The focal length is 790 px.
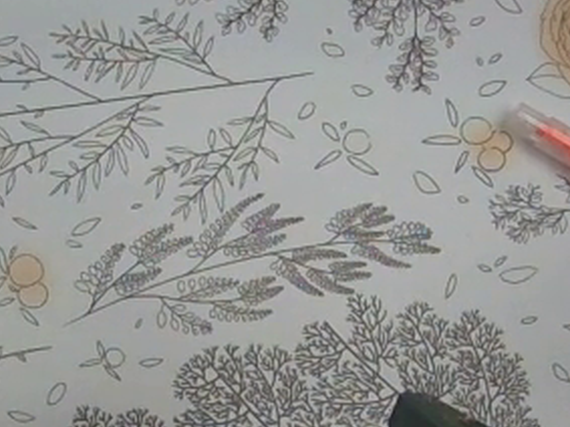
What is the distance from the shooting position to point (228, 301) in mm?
234

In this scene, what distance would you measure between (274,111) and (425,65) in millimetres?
49

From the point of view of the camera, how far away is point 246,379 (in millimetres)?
231

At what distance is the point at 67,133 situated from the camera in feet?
0.775

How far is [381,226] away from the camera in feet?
0.806

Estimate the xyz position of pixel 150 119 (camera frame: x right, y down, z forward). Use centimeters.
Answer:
(-4.1, -2.8, 24.1)

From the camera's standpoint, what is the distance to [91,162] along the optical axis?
0.773 ft

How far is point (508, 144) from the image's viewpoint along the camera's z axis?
0.842 feet

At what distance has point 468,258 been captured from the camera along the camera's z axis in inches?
9.76

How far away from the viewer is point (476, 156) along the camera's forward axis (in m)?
0.254

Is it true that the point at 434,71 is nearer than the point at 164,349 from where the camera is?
No

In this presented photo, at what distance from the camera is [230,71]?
24.7cm

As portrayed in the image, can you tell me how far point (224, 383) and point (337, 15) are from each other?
0.118 metres

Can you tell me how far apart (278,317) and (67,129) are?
85mm

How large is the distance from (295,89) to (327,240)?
47mm

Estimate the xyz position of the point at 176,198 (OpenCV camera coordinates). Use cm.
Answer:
(-3.3, -0.4, 23.8)

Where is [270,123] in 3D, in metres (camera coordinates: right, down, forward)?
(-0.005, -0.027, 0.246)

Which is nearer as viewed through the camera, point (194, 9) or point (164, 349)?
point (164, 349)

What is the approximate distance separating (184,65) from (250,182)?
1.62 inches

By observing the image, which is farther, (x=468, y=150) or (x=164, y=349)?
(x=468, y=150)
